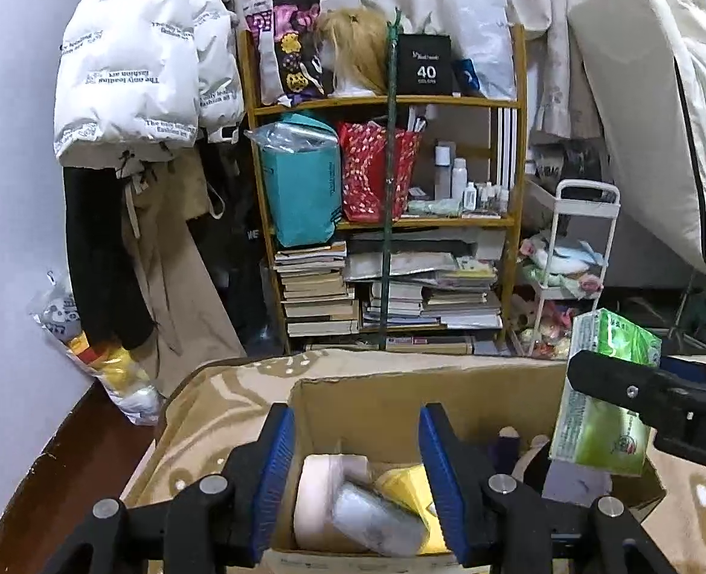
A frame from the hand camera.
Along the camera's viewing axis, the surface at (633, 201) is eighty-two centimetres out.
Along the camera's viewing axis, the surface at (129, 516) is six centimetres out.
Along the camera's viewing axis, the surface at (84, 407) is eighty-nine centimetres out.
Along the camera's viewing axis, the surface at (623, 213) is one hundred twelve centimetres out.
Along the camera's viewing axis, the surface at (609, 448) is twelve centimetres out.
